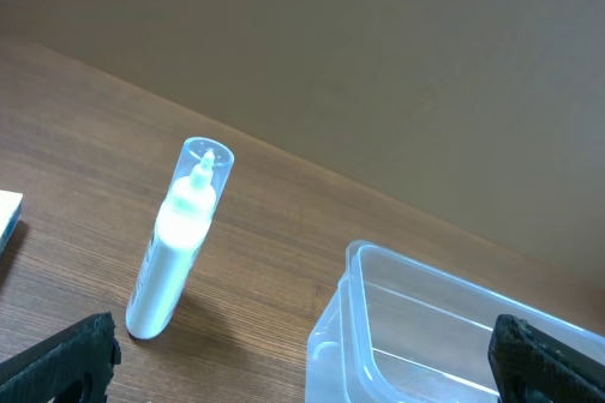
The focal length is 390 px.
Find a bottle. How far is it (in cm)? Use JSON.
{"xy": [204, 164], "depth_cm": 22.2}
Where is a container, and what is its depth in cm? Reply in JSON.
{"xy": [402, 332], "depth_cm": 31.3}
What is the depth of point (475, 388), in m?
0.337
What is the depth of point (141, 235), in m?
0.335
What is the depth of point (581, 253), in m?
0.688
